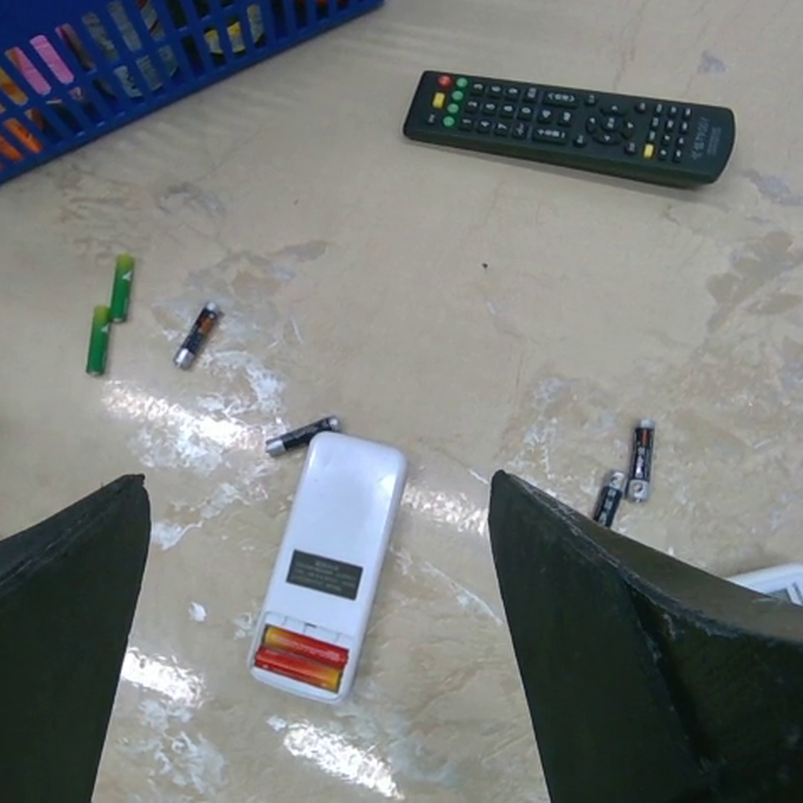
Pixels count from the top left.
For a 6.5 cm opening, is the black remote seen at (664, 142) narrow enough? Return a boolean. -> true
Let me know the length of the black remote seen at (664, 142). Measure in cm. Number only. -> 18.3
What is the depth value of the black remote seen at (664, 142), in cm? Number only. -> 37.0
